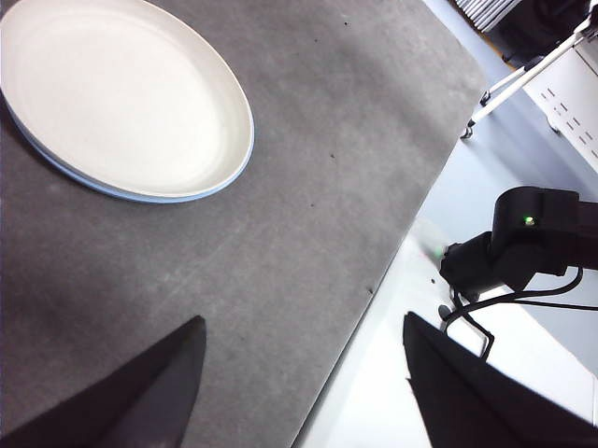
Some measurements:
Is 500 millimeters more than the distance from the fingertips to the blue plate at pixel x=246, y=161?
yep
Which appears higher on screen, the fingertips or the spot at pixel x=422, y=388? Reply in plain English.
The fingertips are higher in the image.
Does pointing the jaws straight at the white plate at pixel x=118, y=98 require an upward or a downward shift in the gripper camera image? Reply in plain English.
To point right at the white plate at pixel x=118, y=98, the image-frame shift for the gripper is up.
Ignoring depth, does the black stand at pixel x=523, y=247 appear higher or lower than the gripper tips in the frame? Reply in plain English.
The black stand at pixel x=523, y=247 is higher in the frame.
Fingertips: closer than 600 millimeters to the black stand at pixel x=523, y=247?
yep
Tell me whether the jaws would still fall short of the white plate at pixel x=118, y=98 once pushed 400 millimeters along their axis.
nope
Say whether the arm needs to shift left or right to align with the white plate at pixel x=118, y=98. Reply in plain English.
With respect to the fingers, the white plate at pixel x=118, y=98 is located on the left.
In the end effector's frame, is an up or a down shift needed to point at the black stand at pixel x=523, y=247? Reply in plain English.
In the gripper frame, pointing straight at the black stand at pixel x=523, y=247 requires the gripper to move down.
